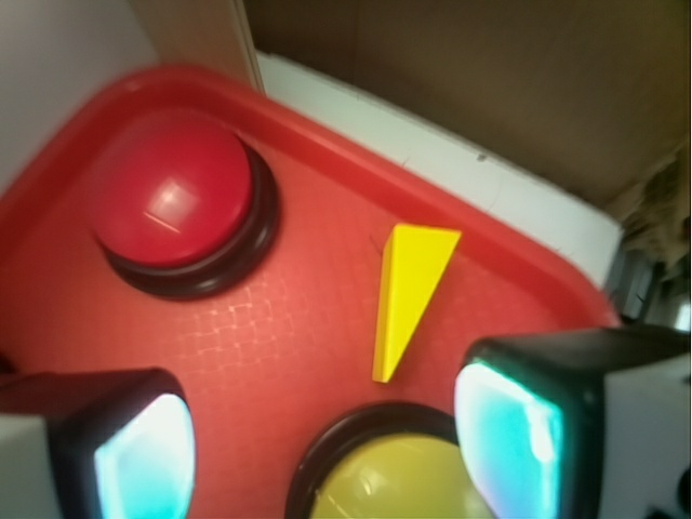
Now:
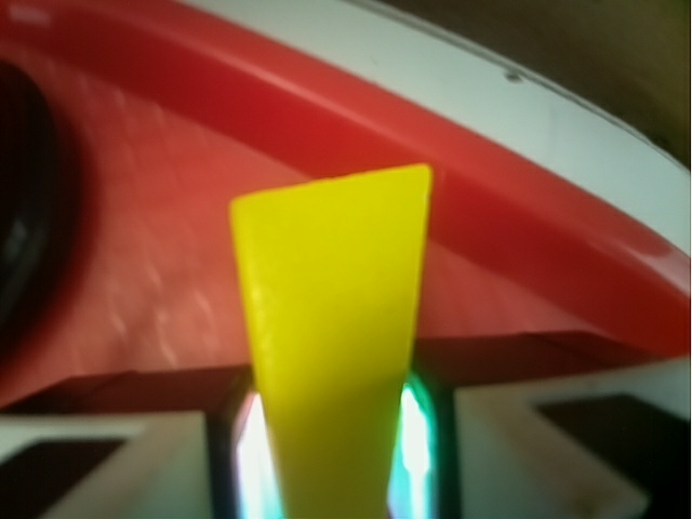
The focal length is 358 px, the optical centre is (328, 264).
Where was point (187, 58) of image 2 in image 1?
[328, 152]
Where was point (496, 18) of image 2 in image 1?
[475, 128]
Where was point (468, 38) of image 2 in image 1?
[460, 138]
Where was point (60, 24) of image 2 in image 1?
[267, 127]
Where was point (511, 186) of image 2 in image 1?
[458, 212]
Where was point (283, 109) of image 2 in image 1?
[367, 176]
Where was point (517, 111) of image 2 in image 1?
[480, 177]
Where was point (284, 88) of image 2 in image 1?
[368, 168]
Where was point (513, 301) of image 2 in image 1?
[465, 266]
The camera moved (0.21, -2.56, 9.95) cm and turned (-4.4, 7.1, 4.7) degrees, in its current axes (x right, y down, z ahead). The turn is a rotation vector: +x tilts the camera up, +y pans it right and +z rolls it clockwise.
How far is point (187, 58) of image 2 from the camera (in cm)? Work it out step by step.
In image 1: (328, 152)
Lens distortion: too large to triangulate
Depth: about 7.0 cm
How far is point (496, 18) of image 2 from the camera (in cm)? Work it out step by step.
In image 1: (475, 128)
Lens distortion: too large to triangulate
Depth: about 9.5 cm
